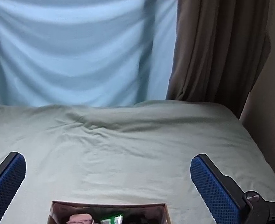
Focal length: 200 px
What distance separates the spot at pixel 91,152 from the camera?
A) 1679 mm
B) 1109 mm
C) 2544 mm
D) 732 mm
D
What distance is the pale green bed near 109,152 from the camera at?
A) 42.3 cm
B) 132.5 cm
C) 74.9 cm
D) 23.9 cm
C
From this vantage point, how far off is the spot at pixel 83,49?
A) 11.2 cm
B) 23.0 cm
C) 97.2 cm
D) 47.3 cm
C
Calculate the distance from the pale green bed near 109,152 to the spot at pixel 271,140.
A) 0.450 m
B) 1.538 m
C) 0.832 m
C
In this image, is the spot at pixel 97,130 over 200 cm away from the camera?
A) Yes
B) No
B
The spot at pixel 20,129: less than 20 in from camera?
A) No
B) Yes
A
